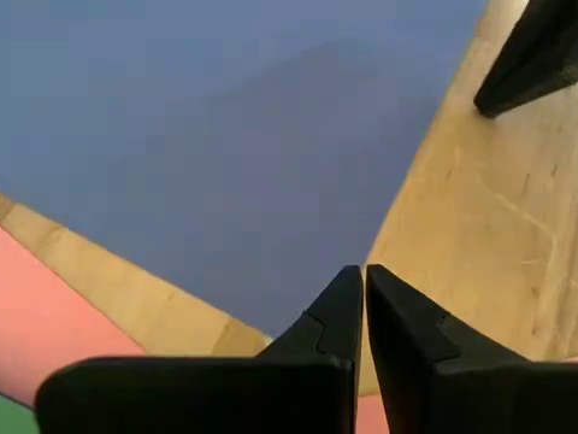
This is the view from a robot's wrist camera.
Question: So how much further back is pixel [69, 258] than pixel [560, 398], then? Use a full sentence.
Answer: The camera's distance to pixel [69, 258] is greater than its distance to pixel [560, 398] by 122 millimeters.

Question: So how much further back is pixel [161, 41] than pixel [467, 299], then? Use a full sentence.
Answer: The camera's distance to pixel [161, 41] is greater than its distance to pixel [467, 299] by 52 millimeters.

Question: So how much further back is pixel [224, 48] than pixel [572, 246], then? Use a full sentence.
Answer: The camera's distance to pixel [224, 48] is greater than its distance to pixel [572, 246] by 43 millimeters.

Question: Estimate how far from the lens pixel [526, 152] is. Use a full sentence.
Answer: The scene depth at pixel [526, 152] is 170 millimeters.

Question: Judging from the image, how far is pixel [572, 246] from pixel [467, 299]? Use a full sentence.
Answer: The real-world distance between pixel [572, 246] and pixel [467, 299] is approximately 54 millimeters.

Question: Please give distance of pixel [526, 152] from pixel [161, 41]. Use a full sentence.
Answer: The 3D distance between pixel [526, 152] and pixel [161, 41] comes to 182 millimeters.

